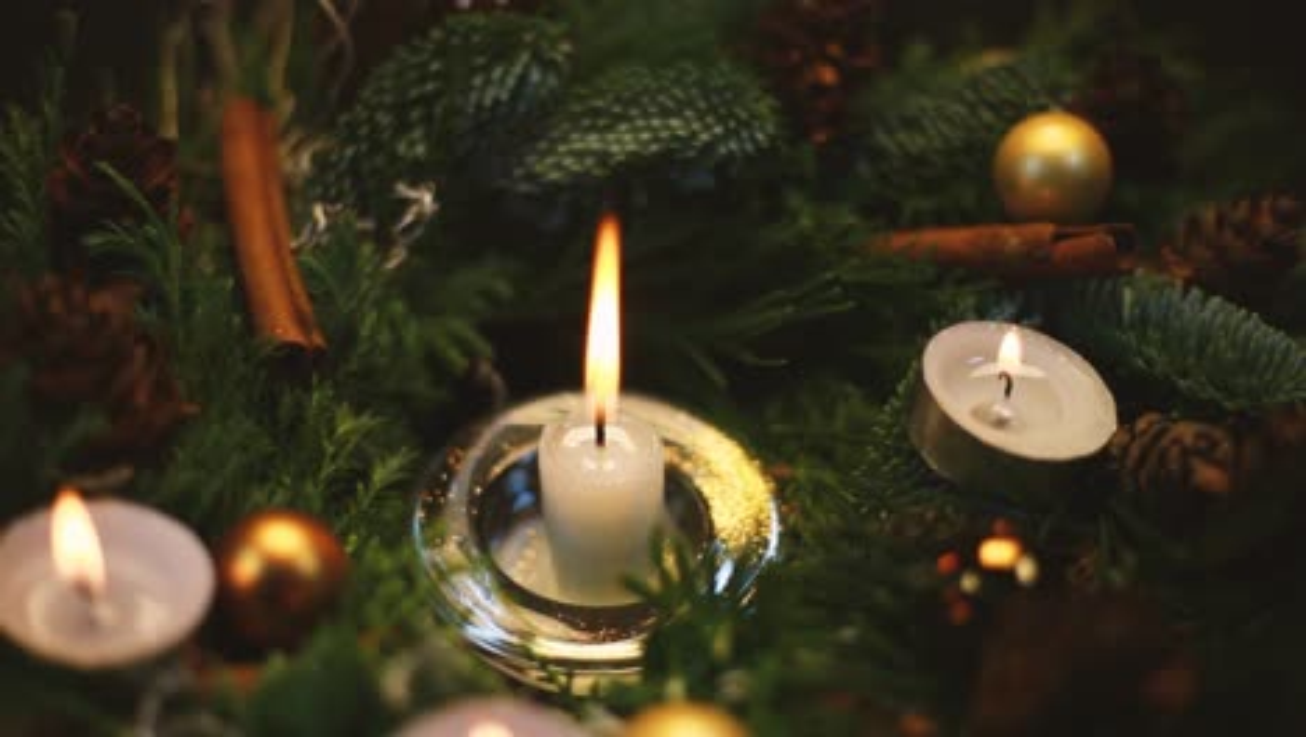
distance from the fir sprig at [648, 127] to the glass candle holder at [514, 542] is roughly four inches
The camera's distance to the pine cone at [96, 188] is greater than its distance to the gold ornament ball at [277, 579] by two inches.
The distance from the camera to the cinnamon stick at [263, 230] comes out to seventeen inches.
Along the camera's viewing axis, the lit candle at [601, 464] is sixteen inches out.
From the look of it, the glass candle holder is seventeen inches from the camera.
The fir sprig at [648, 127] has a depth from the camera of eighteen inches.
